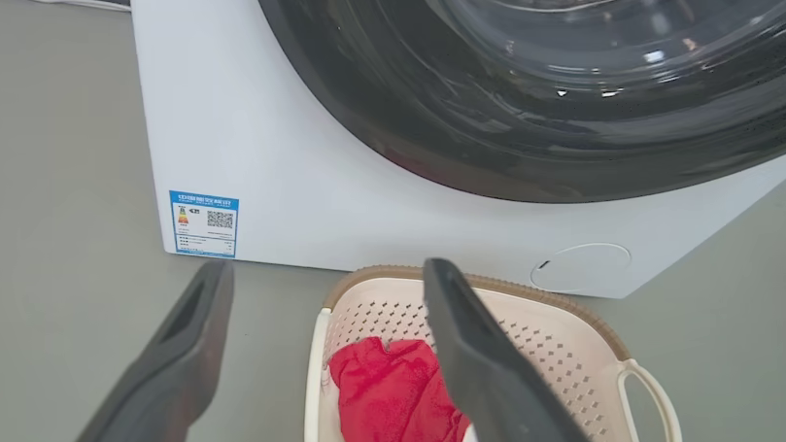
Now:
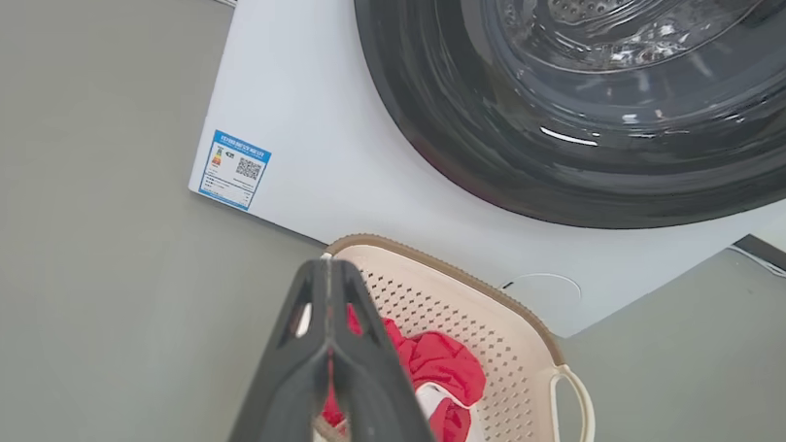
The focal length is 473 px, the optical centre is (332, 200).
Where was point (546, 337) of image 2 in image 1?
[601, 330]
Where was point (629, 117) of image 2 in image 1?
[652, 56]
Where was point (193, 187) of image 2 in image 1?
[169, 248]
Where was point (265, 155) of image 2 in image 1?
[233, 203]
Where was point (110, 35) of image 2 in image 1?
[44, 94]
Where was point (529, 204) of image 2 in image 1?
[546, 186]
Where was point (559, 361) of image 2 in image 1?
[622, 356]
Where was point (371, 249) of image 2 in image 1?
[382, 280]
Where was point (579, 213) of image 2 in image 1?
[610, 182]
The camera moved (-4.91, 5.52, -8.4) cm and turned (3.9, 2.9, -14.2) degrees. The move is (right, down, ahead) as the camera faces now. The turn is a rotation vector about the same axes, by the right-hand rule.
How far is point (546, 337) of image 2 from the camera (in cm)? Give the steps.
Match in image 1: (601, 330)
Lens distortion: small
Corrected for the turn = (601, 330) rotated by (-3.9, -2.9, 14.2) degrees = (533, 421)
Shift in y = 421 - 337 = 84 px
Pixels from centre = 421 - 200 = 221 px
Depth = (focal length · move down - pixels from centre · move ahead) / shift = (473 · 5.52 - 221 · (-8.4)) / 84 = (2610.96 - (-1856.4)) / 84 = 4467.36 / 84 = 53.2 cm
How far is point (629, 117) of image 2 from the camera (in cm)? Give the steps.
Match in image 1: (652, 56)
Lens distortion: small
Corrected for the turn = (652, 56) rotated by (-3.9, -2.9, 14.2) degrees = (635, 170)
Shift in y = 170 - 117 = 53 px
Pixels from centre = 170 - 200 = -30 px
Depth = (focal length · move down - pixels from centre · move ahead) / shift = (473 · 5.52 - (-30) · (-8.4)) / 53 = (2610.96 - 252) / 53 = 2358.96 / 53 = 44.5 cm
